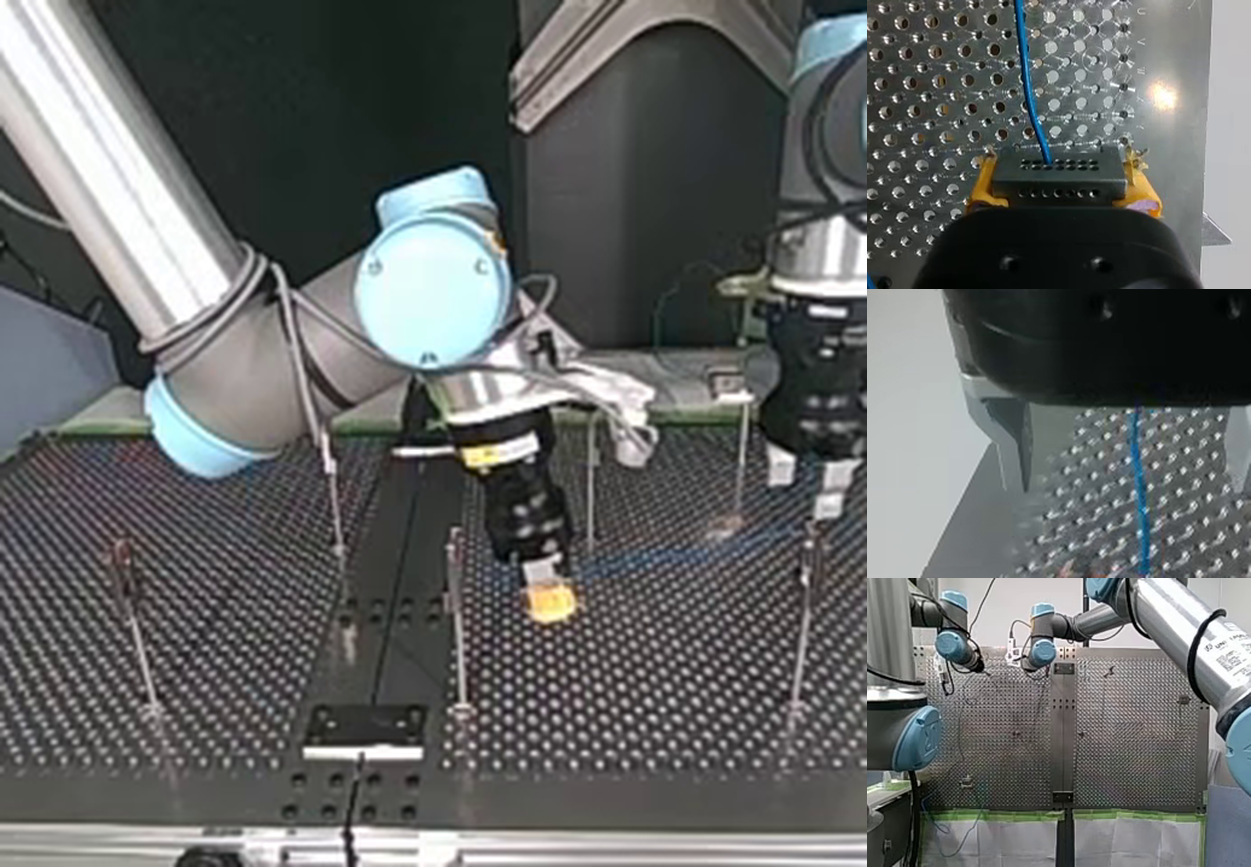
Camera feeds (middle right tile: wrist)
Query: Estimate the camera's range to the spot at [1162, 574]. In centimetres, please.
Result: 34.5 cm
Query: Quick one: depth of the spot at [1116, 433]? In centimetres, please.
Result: 43.3 cm
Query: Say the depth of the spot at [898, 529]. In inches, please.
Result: 49.6 in
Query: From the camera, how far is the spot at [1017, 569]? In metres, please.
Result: 0.352 m
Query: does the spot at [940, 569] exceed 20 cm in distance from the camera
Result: yes
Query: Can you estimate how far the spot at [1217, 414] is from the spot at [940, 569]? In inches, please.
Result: 9.2 in
